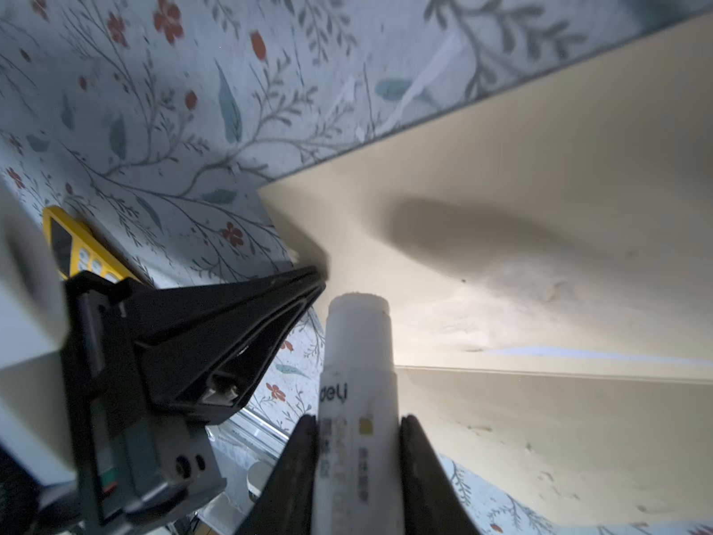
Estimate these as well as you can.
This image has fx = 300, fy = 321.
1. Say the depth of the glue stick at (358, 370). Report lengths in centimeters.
about 8.8 cm
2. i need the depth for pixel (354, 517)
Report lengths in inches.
about 2.8 in
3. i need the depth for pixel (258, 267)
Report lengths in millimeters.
about 181 mm
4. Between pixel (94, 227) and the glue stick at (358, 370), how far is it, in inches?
about 10.6 in
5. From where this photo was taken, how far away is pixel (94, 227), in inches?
about 9.6 in
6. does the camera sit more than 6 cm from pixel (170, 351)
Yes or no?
yes
